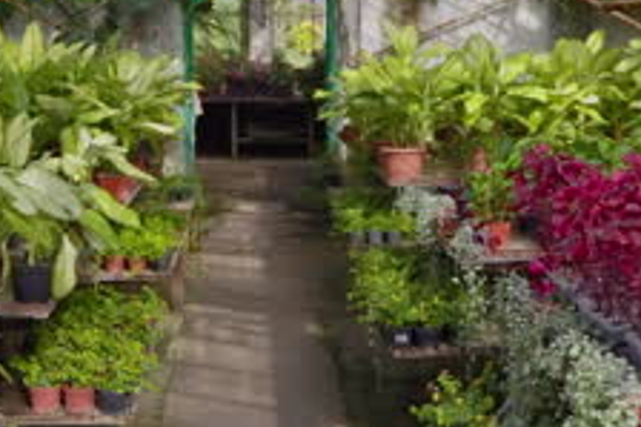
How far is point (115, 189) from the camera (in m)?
5.252
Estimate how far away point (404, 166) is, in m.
5.488
